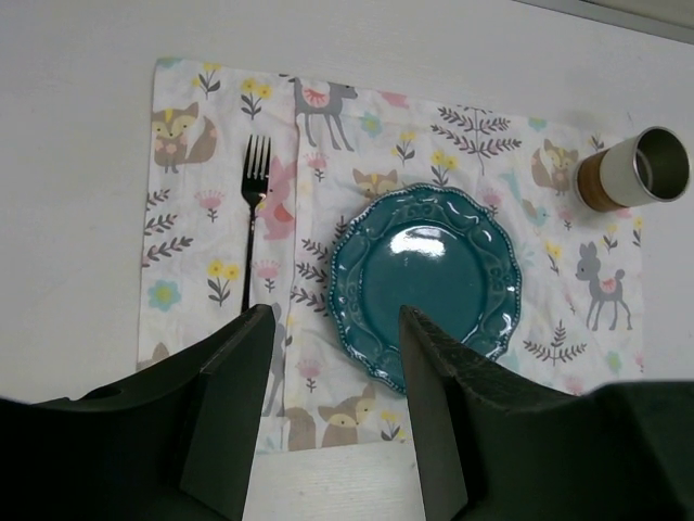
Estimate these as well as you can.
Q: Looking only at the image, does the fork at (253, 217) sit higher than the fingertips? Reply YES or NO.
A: YES
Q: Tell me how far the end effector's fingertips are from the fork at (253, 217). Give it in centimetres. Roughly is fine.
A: around 26 centimetres
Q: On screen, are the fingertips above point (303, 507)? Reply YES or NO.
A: YES
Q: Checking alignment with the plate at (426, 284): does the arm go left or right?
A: right
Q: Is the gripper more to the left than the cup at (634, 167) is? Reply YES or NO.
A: YES
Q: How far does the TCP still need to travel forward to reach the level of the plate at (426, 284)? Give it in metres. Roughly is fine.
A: around 0.17 metres
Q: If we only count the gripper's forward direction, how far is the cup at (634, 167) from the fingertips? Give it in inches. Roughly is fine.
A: around 10 inches
